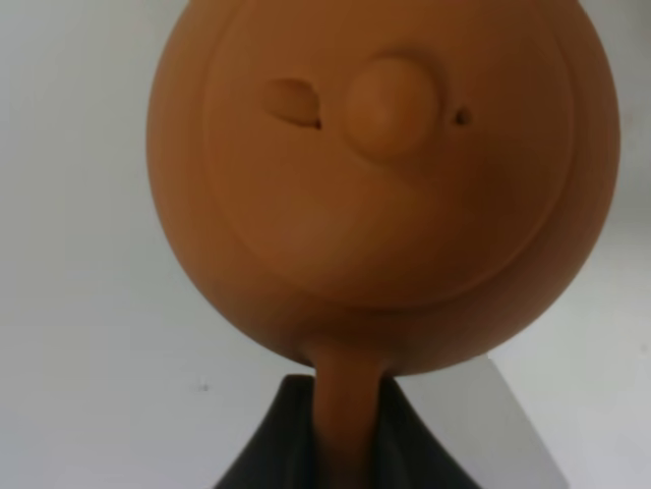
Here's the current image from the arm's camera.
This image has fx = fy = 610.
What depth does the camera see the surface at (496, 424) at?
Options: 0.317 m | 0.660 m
0.317 m

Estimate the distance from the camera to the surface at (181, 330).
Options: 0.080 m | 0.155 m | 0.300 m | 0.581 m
0.300 m

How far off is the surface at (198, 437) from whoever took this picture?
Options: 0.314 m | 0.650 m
0.314 m

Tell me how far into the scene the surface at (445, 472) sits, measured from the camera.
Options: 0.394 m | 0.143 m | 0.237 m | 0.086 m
0.086 m

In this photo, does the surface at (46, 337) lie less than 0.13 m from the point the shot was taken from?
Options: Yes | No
No

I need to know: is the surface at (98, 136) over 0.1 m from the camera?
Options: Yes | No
Yes

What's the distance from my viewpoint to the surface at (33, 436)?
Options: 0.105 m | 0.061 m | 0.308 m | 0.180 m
0.308 m

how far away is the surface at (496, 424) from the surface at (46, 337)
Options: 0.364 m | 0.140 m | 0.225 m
0.225 m

